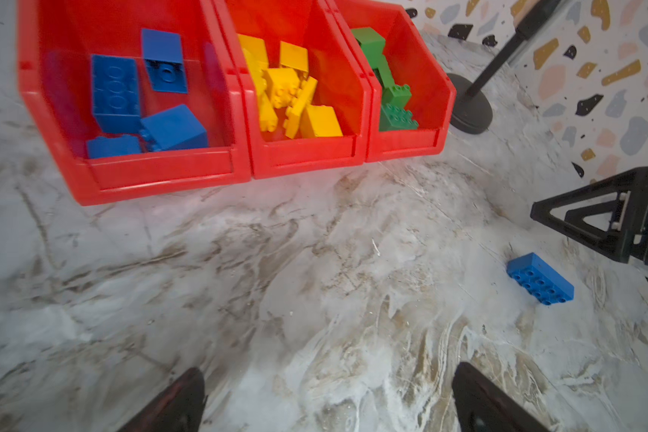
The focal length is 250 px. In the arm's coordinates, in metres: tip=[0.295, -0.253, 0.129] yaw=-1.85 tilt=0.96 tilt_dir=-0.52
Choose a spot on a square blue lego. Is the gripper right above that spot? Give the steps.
Square blue lego: at (529, 269)
Where the gripper would land: (275, 379)
Error right in the picture ~ 0.282 m
Error up in the picture ~ 0.103 m
Picture right, in the arm's axes = (cos(yaw), sin(yaw)) = (cos(-1.85), sin(-1.85)) = (-0.276, -0.961)
Picture up, in the arm's axes = (-sin(yaw), cos(yaw)) = (0.961, -0.276)
Move = error right * picture right + error up * picture up = 0.282 * (-0.276, -0.961) + 0.103 * (0.961, -0.276) = (0.021, -0.299) m
Target = tip + move = (0.295, -0.253) + (0.021, -0.299) = (0.316, -0.552) m
Length of the move = sqrt(0.021**2 + (-0.299)**2) = 0.300 m
Lined up (within 0.02 m)? 0.300 >= 0.02, so no
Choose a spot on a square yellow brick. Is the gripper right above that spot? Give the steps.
Square yellow brick: at (293, 54)
Where the gripper would land: (275, 379)
Error right in the picture ~ -0.012 m (measured parallel to the ground, though from here the point appears right of the landing spot)
Error up in the picture ~ 0.313 m
Picture right, in the arm's axes = (cos(yaw), sin(yaw)) = (cos(-1.85), sin(-1.85)) = (-0.276, -0.961)
Picture up, in the arm's axes = (-sin(yaw), cos(yaw)) = (0.961, -0.276)
Move = error right * picture right + error up * picture up = -0.012 * (-0.276, -0.961) + 0.313 * (0.961, -0.276) = (0.304, -0.075) m
Target = tip + move = (0.295, -0.253) + (0.304, -0.075) = (0.599, -0.328) m
Length of the move = sqrt(0.304**2 + (-0.075)**2) = 0.313 m
Lined up (within 0.02 m)? 0.313 >= 0.02, so no
